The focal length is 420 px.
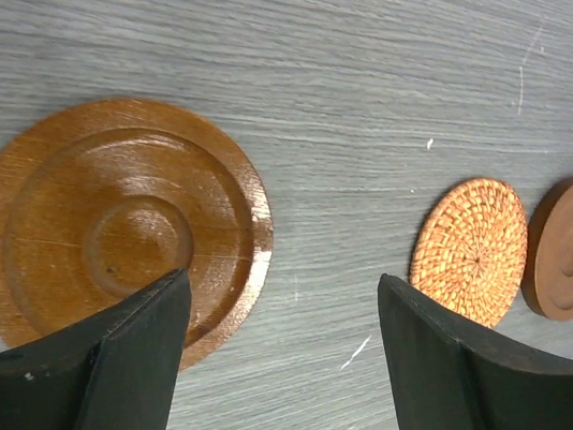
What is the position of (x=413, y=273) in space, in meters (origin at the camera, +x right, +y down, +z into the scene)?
(0.072, 0.034, 0.237)

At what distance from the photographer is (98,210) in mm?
152

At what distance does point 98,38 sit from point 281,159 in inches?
3.34

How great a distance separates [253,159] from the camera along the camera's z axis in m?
0.184

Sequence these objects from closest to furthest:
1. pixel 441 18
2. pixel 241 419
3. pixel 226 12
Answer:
pixel 226 12 < pixel 241 419 < pixel 441 18

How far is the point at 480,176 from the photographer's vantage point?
0.845 feet

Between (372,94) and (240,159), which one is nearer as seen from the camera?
(240,159)

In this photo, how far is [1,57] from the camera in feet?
0.448

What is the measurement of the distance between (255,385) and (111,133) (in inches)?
5.23

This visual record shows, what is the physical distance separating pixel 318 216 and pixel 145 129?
9.0cm

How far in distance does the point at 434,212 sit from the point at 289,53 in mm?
120

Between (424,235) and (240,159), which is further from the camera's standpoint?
(424,235)

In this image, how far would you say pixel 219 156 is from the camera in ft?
0.543

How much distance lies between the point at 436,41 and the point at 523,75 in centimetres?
7.9

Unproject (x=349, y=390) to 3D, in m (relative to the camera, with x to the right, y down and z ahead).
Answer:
(0.035, 0.099, 0.232)

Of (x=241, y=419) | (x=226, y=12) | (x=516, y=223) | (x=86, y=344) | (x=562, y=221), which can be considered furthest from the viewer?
(x=562, y=221)

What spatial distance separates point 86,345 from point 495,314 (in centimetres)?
27.1

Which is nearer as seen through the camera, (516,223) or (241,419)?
(241,419)

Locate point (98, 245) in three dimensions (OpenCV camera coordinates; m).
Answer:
(-0.069, 0.011, 0.154)

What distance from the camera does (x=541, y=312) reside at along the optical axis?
30.1 centimetres

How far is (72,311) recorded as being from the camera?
15.3cm

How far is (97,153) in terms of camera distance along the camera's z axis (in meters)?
0.146

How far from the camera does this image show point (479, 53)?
24.1 centimetres
